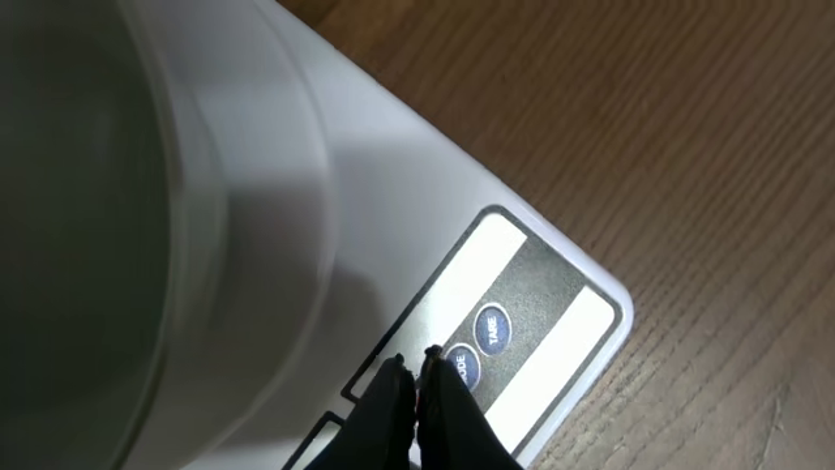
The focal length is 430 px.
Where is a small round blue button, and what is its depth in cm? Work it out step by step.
Pixel: (491, 328)
Endpoints: (492, 304), (492, 354)
Size in pixels = 354 − 304 = 50 px
True size ≈ 1.5 cm
Distance = focal length × true size / size in pixels = 430 × 1.5 / 50 = 12.9 cm
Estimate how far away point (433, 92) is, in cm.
13.6
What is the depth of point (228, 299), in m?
0.108
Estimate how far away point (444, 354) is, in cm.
12.0
